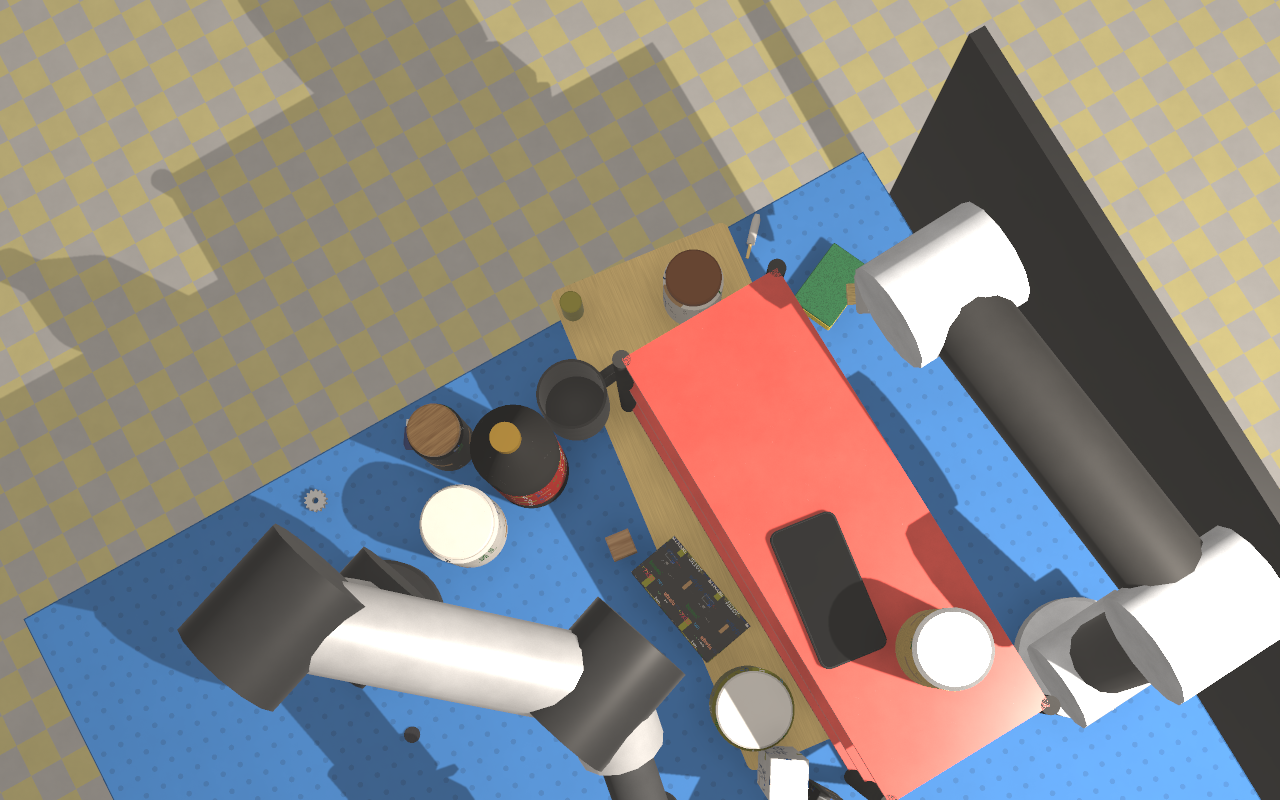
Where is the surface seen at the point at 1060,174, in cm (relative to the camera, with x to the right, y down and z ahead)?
(44.7, -24.0, 164.7)

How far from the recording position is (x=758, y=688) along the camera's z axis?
1643 mm

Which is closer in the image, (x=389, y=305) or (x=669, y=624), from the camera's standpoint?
(x=669, y=624)

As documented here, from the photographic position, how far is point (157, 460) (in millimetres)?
2446

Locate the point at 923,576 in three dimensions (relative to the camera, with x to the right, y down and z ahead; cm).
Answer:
(27.4, 17.1, 149.9)

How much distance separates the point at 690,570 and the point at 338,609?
0.58m

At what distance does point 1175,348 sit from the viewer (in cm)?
161.7

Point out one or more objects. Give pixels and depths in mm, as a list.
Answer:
- jar (691, 284): 1732 mm
- box (783, 773): 1565 mm

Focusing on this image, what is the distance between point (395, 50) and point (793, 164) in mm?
679

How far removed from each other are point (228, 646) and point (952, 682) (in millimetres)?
625

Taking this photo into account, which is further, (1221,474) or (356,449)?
(356,449)

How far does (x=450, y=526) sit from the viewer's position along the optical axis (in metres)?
1.69

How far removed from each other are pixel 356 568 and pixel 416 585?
160 mm

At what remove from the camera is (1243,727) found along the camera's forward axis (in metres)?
2.04

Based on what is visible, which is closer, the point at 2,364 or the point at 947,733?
the point at 947,733

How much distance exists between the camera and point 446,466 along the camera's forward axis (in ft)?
5.81

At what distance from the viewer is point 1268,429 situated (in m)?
2.42

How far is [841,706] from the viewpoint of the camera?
1.48m
